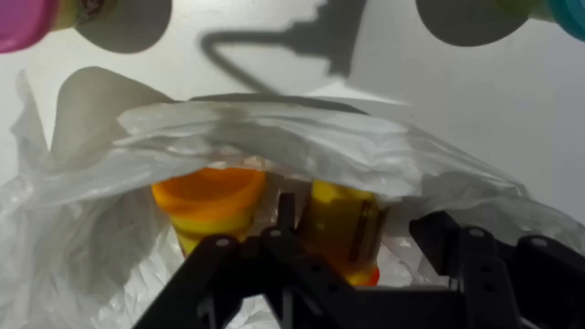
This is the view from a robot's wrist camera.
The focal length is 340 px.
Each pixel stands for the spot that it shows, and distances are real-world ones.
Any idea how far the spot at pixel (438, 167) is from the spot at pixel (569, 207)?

3.4 inches.

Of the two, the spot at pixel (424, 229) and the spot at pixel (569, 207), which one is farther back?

The spot at pixel (569, 207).

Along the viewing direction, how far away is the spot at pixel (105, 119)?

6.9 inches.

